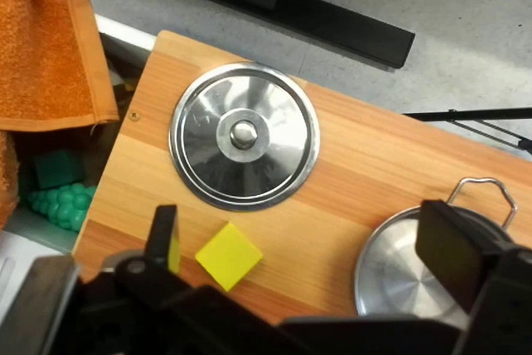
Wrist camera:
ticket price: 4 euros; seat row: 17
Give me the width of the yellow cube near (230,257), please.
=> 34 mm
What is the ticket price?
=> The ticket price is 4 euros.
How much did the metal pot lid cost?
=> Can't tell from the photo.
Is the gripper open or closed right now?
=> The gripper is open, with its fingers spread wide apart.
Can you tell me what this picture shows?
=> A robot gripper hovers over a wooden surface holding a round metal lid, a yellow block and a steel pan, with an orange cloth and some green items off to the left.
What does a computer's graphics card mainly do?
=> It mainly renders images and video for display on a screen.
